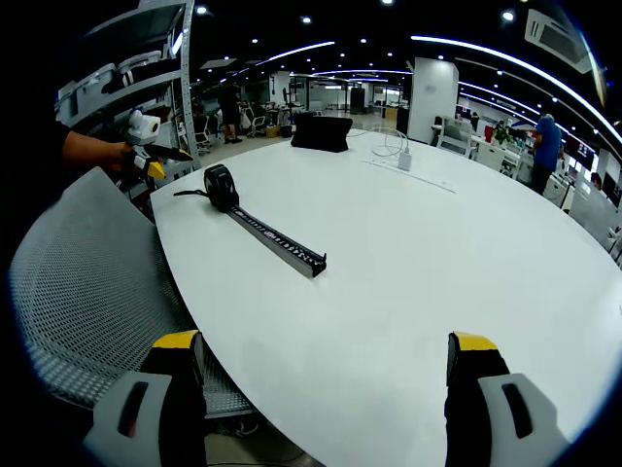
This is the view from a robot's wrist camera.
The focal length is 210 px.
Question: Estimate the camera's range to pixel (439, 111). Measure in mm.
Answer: 3813 millimetres.

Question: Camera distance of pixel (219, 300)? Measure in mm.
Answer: 221 millimetres.

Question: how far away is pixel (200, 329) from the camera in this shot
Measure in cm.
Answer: 18.8 centimetres.

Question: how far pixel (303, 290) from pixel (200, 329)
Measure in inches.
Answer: 5.2 inches.

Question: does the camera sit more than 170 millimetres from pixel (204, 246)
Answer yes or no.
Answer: Yes.

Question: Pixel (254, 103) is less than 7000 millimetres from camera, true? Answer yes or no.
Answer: Yes.

